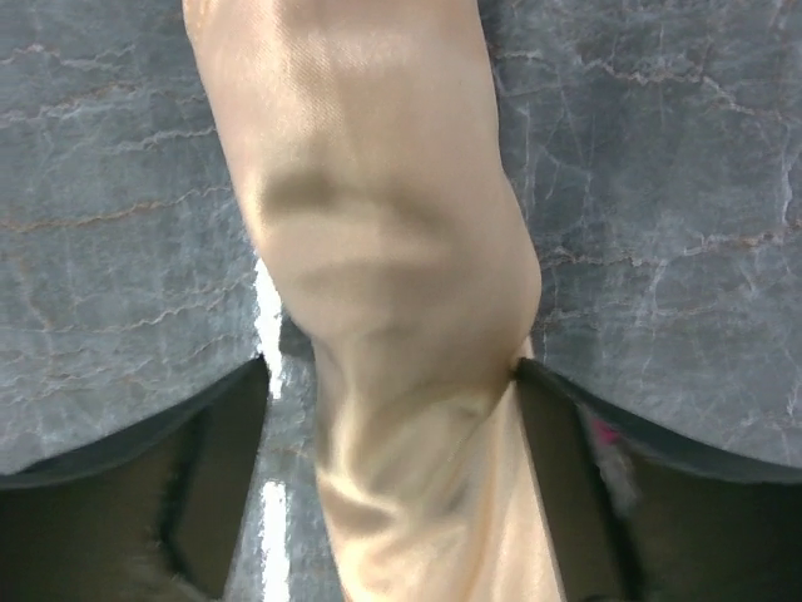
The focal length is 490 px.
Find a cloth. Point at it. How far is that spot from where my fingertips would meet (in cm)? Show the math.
Where the fingertips would meet: at (392, 370), depth ≈ 14.9 cm
Cloth: at (355, 105), depth ≈ 11.3 cm
Forward = object depth − fingertip depth = 11.3 − 14.9 = -3.6 cm
Right of the fingertips ≈ -0.8 cm
Down from the fingertips ≈ -6.6 cm
Total distance = √(forward² + right² + down²) = √((-3.6)² + (-0.8)² + (-6.6)²) = 7.6 cm
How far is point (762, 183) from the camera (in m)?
0.133
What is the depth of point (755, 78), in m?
0.125
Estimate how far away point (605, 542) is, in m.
0.086
